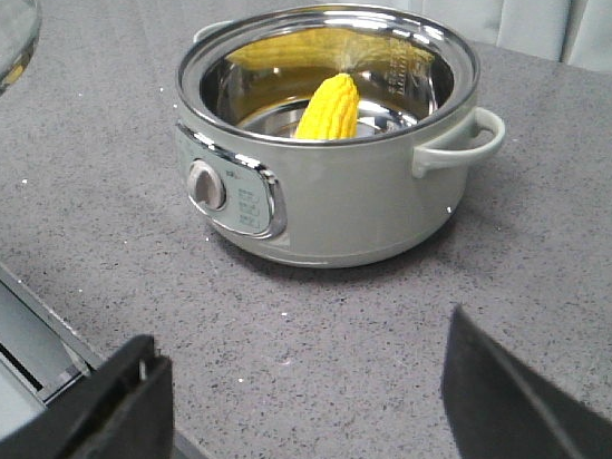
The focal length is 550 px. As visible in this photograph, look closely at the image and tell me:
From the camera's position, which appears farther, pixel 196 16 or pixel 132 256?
pixel 196 16

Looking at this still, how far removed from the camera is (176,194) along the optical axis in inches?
21.11

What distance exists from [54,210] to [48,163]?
0.087m

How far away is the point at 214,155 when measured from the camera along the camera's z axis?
0.383 meters

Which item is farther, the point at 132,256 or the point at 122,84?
the point at 122,84

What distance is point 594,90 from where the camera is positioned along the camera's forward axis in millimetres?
652

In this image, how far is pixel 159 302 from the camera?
43.5cm

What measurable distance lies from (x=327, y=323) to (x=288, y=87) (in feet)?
0.806

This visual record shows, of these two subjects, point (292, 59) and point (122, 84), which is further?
point (122, 84)

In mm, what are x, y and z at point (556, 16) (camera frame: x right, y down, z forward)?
(305, -260, 677)

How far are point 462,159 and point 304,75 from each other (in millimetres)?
230

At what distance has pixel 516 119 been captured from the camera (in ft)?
2.014

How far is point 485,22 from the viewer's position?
73.9 centimetres

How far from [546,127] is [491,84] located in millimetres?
107

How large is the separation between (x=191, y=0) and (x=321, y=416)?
0.798 meters

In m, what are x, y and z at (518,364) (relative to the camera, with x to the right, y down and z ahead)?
(0.036, 0.023, 0.095)

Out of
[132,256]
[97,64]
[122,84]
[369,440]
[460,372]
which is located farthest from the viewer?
[97,64]

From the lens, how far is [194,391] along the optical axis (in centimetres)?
37.5

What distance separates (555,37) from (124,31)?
61.4cm

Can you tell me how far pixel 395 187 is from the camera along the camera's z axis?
0.381 m

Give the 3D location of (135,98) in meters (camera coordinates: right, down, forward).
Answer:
(-0.214, -0.164, 0.684)

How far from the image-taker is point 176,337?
0.409 meters

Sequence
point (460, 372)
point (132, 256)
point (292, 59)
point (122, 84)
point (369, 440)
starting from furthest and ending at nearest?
1. point (122, 84)
2. point (292, 59)
3. point (132, 256)
4. point (369, 440)
5. point (460, 372)
